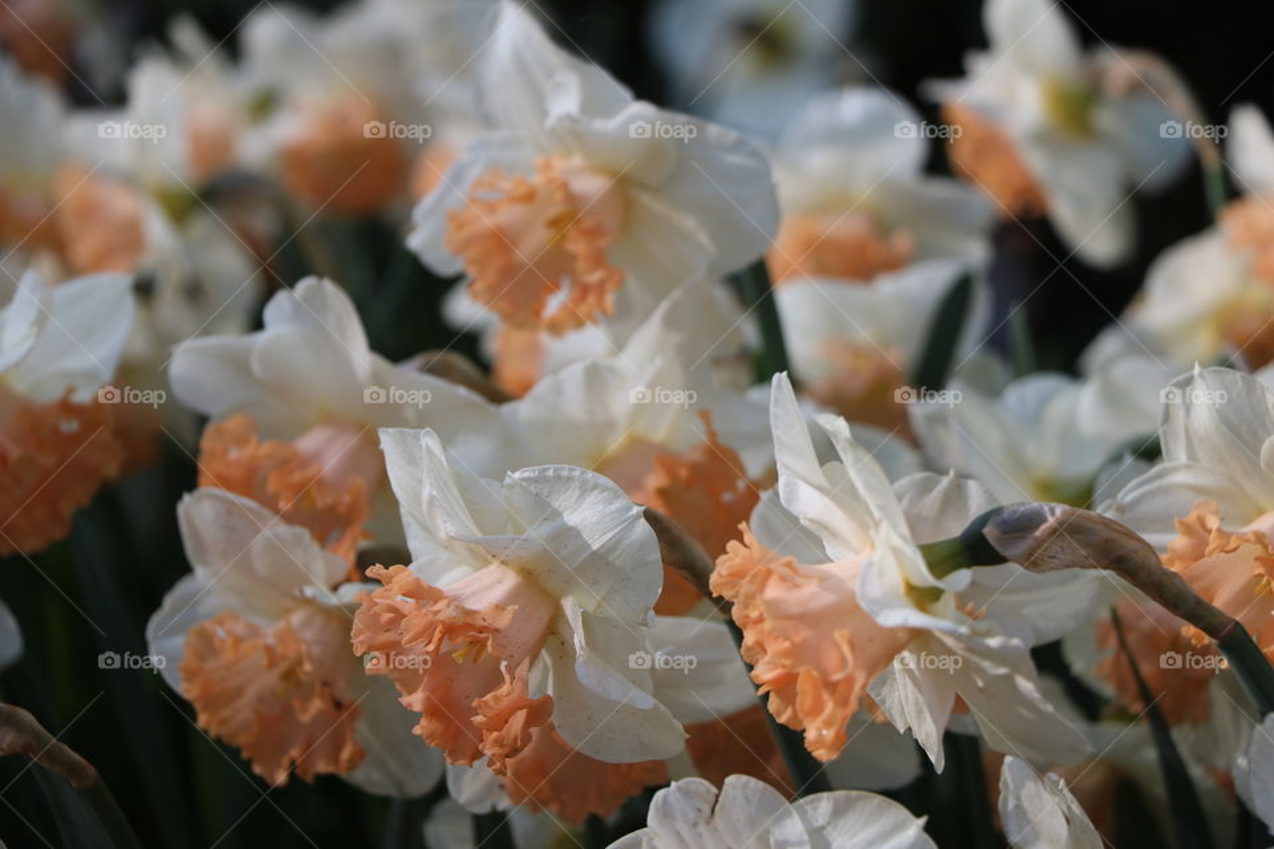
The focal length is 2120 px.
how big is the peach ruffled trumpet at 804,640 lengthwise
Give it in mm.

44 millimetres.

